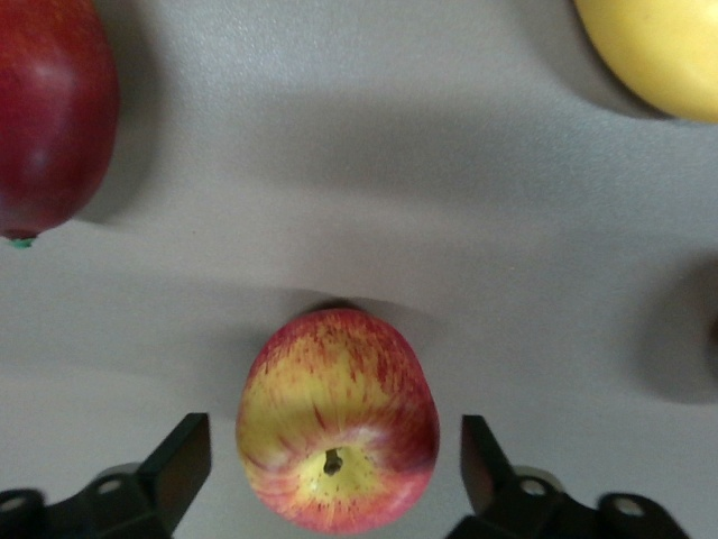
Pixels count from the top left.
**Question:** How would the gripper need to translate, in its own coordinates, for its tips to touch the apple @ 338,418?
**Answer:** 0.003 metres to the right, then 0.022 metres up, then 0.032 metres back.

